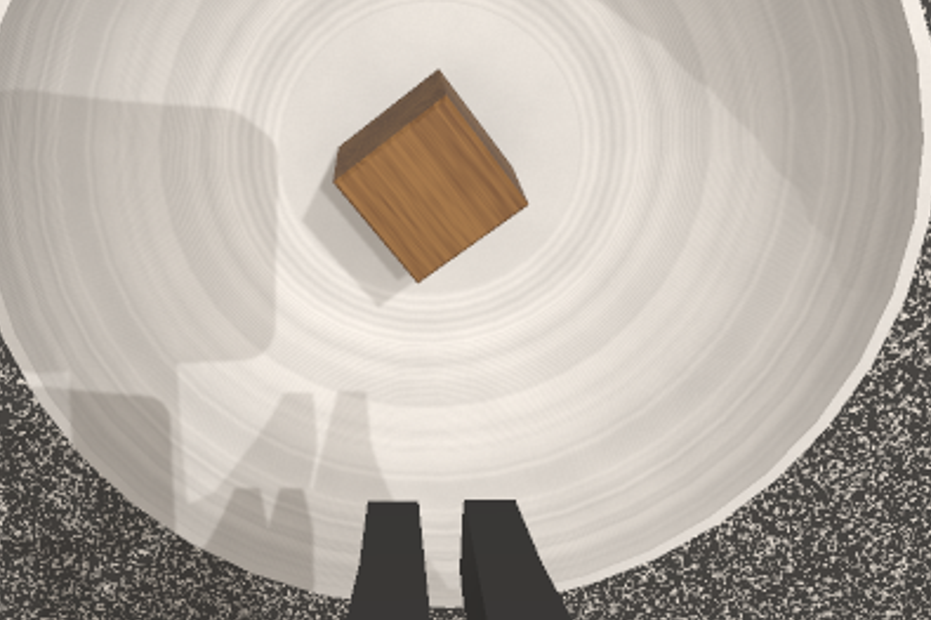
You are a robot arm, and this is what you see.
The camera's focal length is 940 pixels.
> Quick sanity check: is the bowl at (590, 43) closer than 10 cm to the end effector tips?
no
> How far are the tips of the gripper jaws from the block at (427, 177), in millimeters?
117
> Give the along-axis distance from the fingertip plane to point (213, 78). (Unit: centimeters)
14.3
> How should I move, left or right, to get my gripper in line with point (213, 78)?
left
